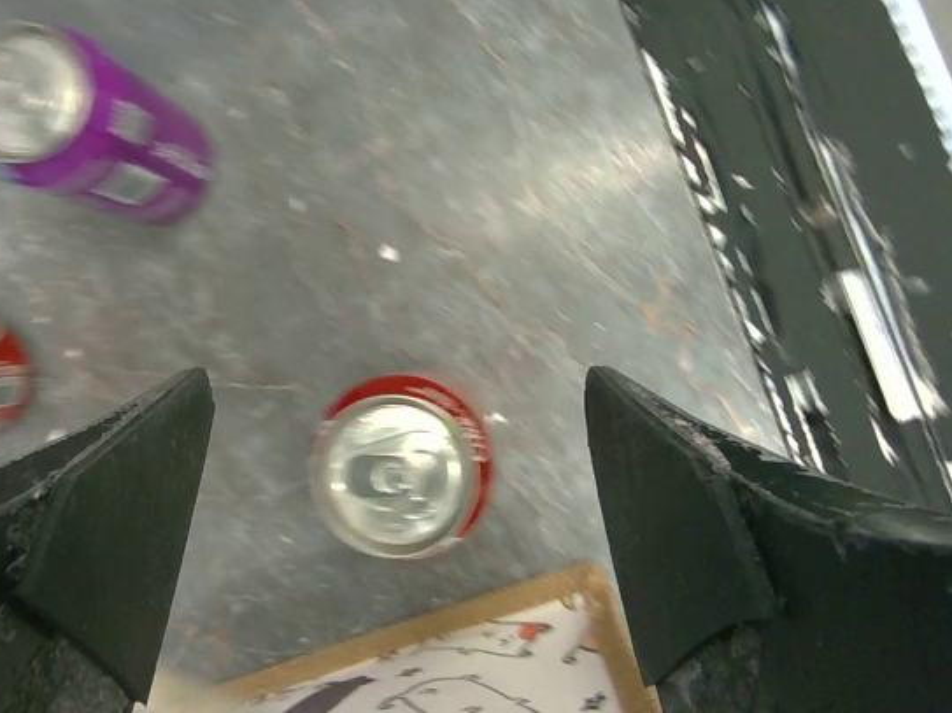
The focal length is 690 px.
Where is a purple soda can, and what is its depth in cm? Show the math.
Location: (65, 125)
Edge pixels: (29, 186), (121, 67)
Apparent span = sqrt((121 - 29)**2 + (186 - 67)**2) = 150 px
Real span ~ 5.9 cm
Distance from the camera = focal length * real span / apparent span = 690 * 5.9 / 150 = 27.1 cm
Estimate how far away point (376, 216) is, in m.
0.349
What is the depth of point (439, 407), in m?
0.231
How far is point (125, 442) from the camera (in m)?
0.103
